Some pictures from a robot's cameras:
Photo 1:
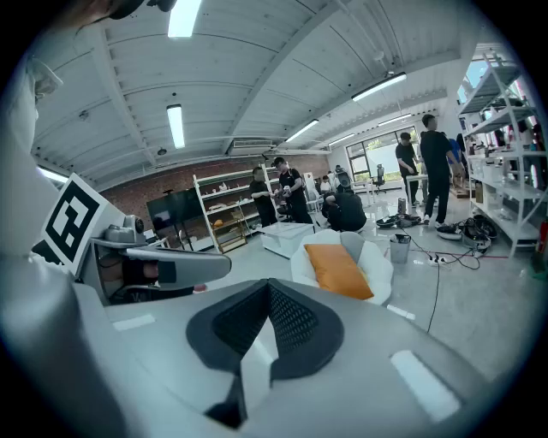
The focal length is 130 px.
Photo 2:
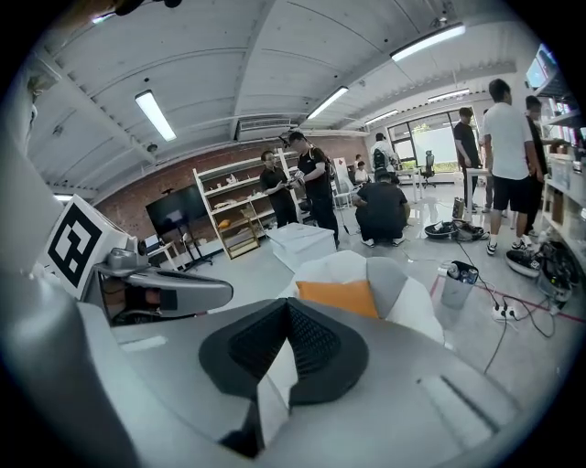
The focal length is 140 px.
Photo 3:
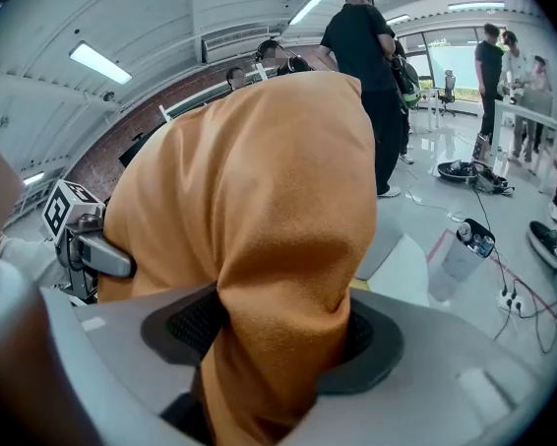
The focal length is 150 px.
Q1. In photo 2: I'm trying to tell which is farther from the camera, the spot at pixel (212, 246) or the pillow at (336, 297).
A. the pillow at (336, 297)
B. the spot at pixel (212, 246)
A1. B

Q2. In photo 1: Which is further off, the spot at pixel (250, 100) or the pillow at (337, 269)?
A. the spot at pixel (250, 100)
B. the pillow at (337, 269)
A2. A

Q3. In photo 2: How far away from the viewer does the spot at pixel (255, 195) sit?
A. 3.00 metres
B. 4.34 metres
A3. A

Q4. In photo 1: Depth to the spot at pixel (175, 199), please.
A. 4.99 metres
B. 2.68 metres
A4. B

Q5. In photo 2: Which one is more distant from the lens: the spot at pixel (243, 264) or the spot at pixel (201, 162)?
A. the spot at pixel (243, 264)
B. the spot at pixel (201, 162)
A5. B

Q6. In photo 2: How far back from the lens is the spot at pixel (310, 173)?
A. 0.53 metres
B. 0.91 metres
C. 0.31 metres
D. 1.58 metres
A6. D

